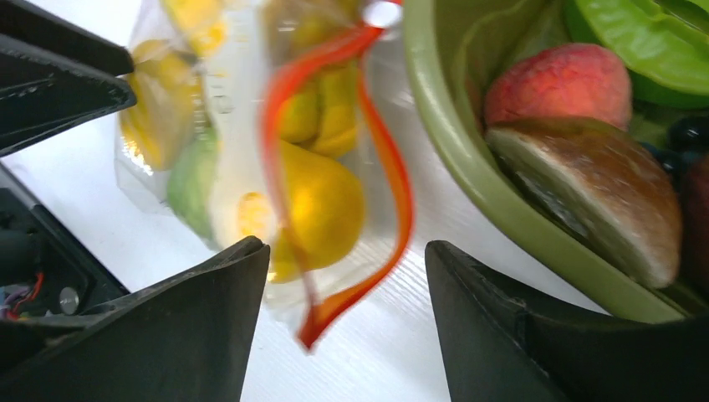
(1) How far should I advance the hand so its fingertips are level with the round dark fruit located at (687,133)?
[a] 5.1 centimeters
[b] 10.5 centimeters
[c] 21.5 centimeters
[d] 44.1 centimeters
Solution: a
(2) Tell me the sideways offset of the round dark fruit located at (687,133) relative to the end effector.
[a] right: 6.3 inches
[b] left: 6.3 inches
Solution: a
